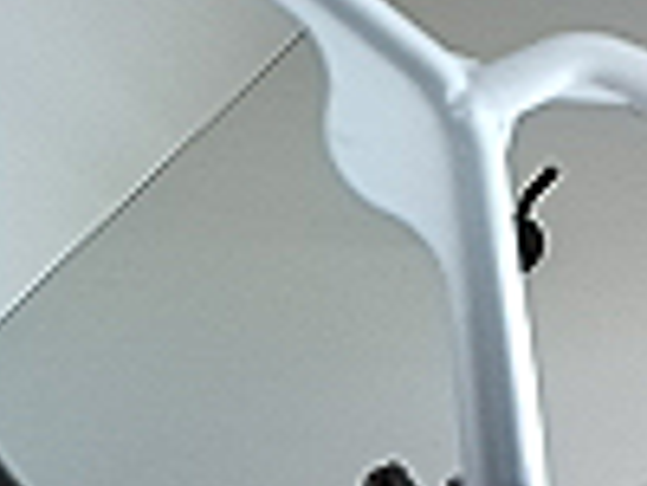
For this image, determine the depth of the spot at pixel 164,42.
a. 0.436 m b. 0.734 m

a.

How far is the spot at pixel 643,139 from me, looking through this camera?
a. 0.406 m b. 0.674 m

a.

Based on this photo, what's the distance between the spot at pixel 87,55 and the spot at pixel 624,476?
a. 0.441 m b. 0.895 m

a.

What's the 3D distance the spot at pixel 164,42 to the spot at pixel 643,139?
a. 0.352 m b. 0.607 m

a.

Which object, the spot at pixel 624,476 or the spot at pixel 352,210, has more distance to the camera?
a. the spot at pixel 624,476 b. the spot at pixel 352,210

b.

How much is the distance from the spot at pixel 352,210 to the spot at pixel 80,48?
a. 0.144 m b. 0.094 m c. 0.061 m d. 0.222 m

d.

